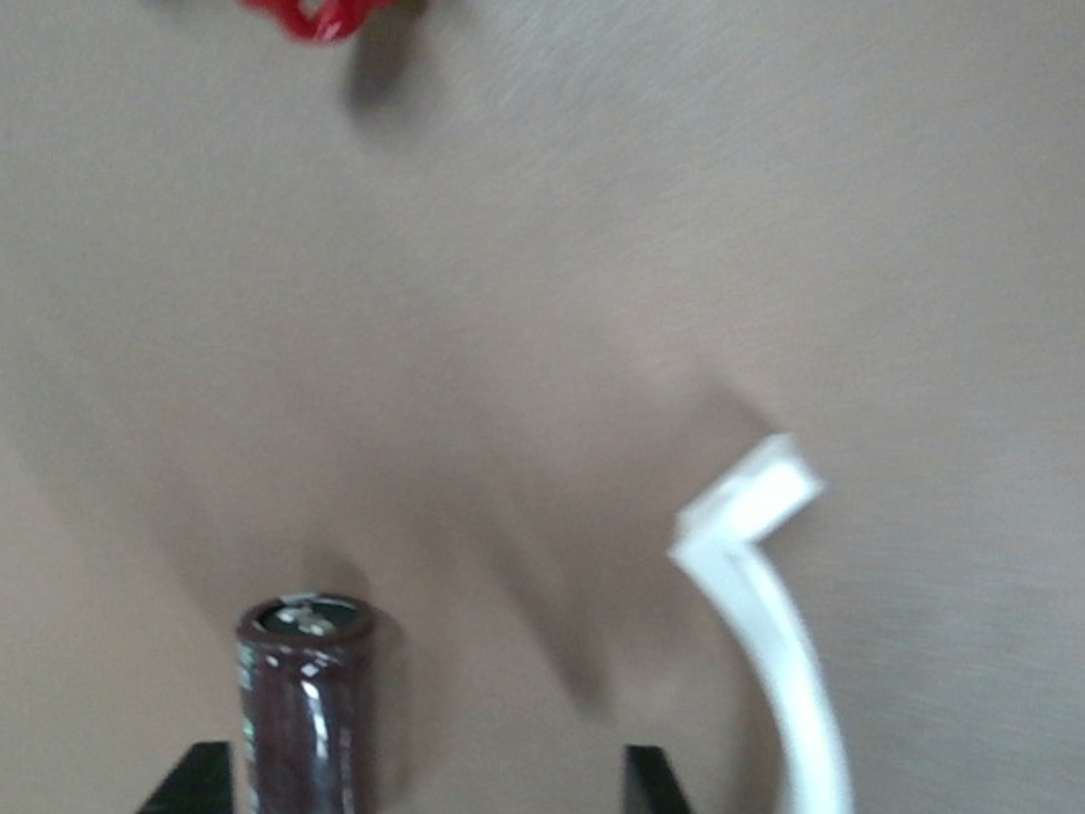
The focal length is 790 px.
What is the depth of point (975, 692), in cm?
15.5
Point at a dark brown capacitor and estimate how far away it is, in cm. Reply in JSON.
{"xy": [307, 747], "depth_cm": 16.6}
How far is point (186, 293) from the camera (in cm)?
17.6
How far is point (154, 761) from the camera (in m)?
0.21
